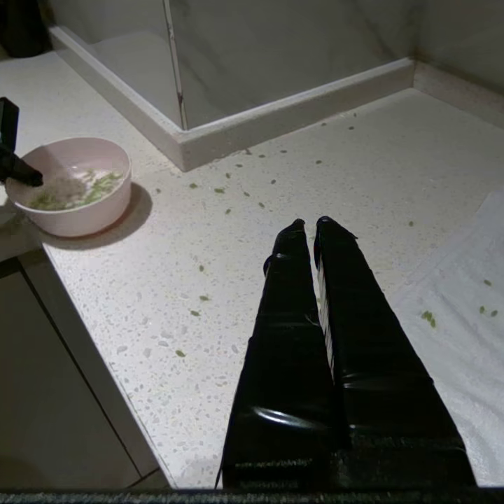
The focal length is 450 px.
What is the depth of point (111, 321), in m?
0.388
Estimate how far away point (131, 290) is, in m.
0.412
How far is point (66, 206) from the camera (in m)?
0.479
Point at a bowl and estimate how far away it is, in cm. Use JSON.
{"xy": [54, 200], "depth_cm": 47.9}
